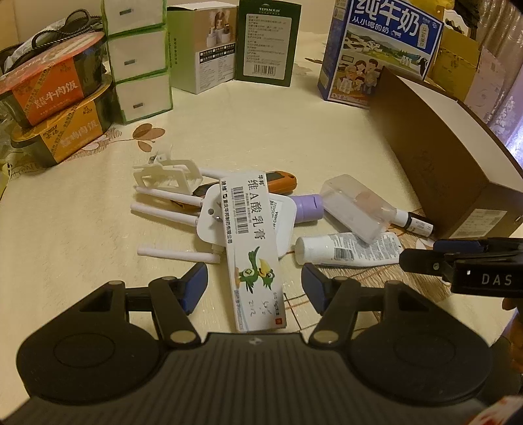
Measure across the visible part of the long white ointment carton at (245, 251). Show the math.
Real size ~ 3.9 cm
Endpoints: (226, 254), (277, 248)
Size in pixels = sqrt((277 - 226)**2 + (254 - 248)**2) = 51 px
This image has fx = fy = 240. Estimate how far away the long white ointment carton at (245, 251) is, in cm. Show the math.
Distance from the camera = focal length * real size / size in pixels = 240 * 3.9 / 51 = 18.4 cm
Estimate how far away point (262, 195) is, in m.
0.194
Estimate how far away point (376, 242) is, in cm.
25.4
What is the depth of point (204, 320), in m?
0.195
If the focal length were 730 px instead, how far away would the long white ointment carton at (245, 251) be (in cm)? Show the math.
Distance from the camera = focal length * real size / size in pixels = 730 * 3.9 / 51 = 55.8 cm
